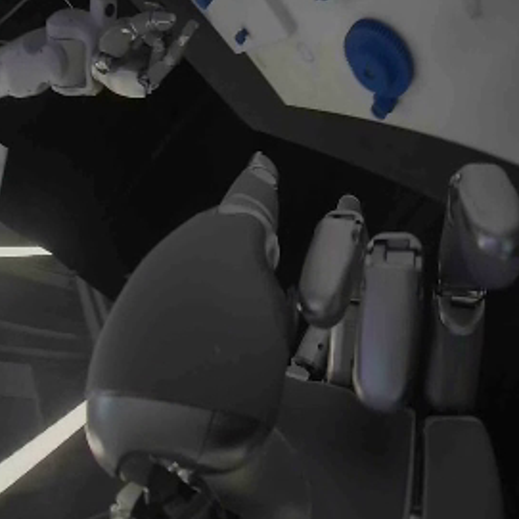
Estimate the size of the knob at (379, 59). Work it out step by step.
True size ≈ 6.0 cm
Opposite edges: (356, 21), (401, 95)
Size in the image = √((401 − 356)² + (95 − 21)²) = 87 px
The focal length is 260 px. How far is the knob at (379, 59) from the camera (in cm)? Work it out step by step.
Depth = focal length × true size ÷ size in the image = 260 × 6.0 ÷ 87 = 17.9 cm
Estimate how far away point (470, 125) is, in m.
0.170
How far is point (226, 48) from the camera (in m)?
0.431
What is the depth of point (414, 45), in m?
0.158
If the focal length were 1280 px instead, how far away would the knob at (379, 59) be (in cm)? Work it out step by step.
Depth = focal length × true size ÷ size in the image = 1280 × 6.0 ÷ 87 = 88.3 cm
